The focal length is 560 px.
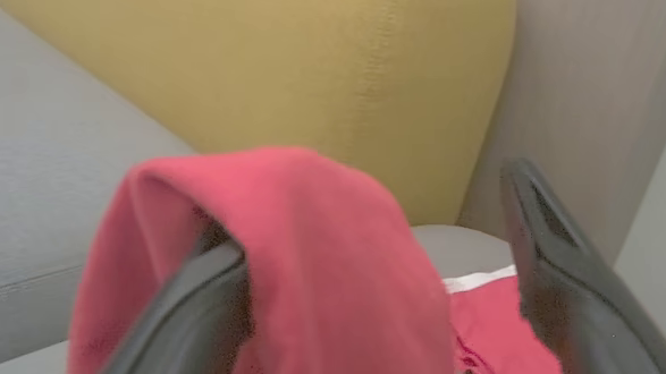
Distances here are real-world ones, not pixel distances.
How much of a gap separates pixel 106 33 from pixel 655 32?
81.8cm

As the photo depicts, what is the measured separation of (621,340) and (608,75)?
2.307 ft

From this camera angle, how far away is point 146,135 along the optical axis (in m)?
0.686

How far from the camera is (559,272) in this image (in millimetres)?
79

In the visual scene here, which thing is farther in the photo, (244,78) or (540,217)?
(244,78)

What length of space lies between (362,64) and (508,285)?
0.276 metres

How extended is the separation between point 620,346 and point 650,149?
80.9cm

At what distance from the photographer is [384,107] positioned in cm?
59.2

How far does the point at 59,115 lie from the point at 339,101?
329 mm

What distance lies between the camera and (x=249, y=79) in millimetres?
672

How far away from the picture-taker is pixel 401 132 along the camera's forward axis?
0.624m

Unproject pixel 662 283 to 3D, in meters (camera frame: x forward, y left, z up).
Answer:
(0.862, -0.535, -0.160)

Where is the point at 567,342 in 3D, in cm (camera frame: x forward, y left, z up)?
(7.7, -3.3, -2.2)

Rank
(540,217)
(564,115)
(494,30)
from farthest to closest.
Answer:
1. (564,115)
2. (494,30)
3. (540,217)

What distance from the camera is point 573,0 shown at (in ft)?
2.244

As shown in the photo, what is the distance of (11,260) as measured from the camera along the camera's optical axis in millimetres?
455

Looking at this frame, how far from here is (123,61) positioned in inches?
34.81

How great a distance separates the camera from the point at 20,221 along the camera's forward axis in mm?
482

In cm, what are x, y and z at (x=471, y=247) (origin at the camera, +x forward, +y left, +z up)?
(57.5, -14.5, -6.3)

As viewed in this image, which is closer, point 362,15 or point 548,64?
point 362,15

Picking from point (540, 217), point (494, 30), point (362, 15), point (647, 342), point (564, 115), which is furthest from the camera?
point (564, 115)

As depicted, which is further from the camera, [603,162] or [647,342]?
[603,162]

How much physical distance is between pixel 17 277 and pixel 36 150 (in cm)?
16.9
